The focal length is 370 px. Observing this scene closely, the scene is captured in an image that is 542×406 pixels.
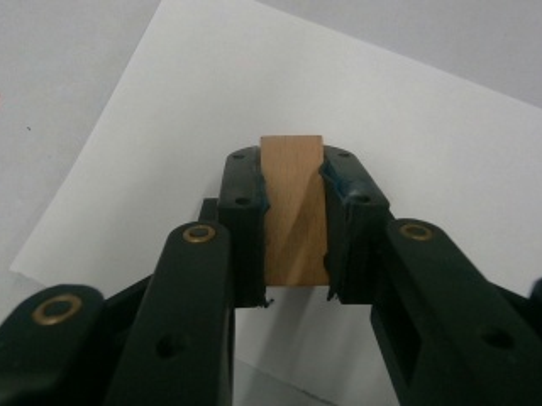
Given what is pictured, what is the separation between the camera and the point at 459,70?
0.113 m

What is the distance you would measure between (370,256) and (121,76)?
0.092m

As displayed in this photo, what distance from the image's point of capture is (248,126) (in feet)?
0.367

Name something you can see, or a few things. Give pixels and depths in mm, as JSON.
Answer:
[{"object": "wooden stamp", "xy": [295, 210], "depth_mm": 96}]

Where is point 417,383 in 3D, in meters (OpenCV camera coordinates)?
(0.025, 0.031, 0.063)

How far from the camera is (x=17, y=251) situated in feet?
0.354

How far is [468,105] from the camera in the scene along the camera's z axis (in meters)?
0.112

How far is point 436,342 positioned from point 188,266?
0.043m

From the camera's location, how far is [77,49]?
0.116 metres

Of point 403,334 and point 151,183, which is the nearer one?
point 403,334

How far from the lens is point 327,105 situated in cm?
11.2

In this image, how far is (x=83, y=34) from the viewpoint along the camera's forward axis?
4.61 inches

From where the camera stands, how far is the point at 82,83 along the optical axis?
0.115 meters

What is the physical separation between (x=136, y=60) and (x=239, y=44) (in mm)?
33

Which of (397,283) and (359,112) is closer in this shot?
(397,283)

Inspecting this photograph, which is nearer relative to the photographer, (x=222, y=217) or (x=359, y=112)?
(x=222, y=217)

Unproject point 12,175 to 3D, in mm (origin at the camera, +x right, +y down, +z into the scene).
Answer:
(-79, -9, 111)

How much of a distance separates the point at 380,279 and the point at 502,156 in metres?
0.061
